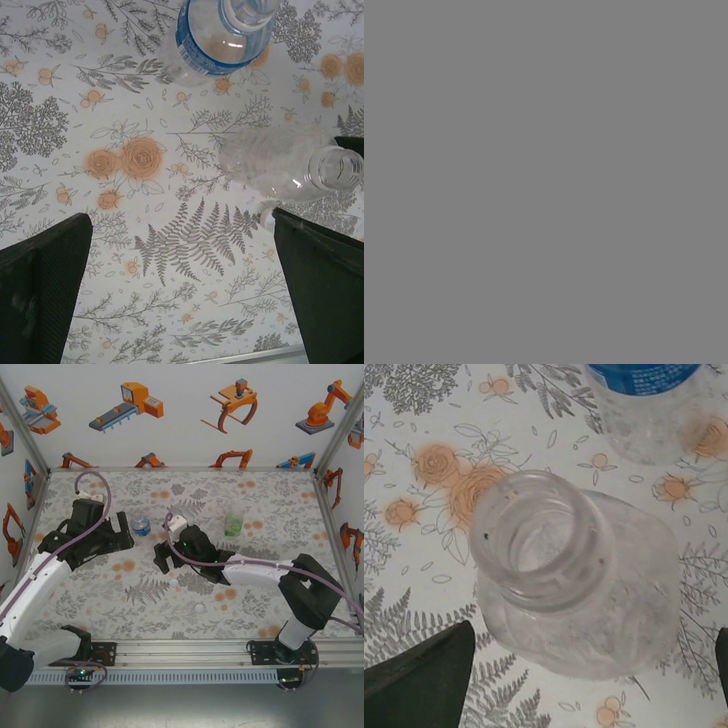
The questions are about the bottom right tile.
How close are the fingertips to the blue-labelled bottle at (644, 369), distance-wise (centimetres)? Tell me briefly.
The distance from the fingertips to the blue-labelled bottle at (644, 369) is 10.7 centimetres.

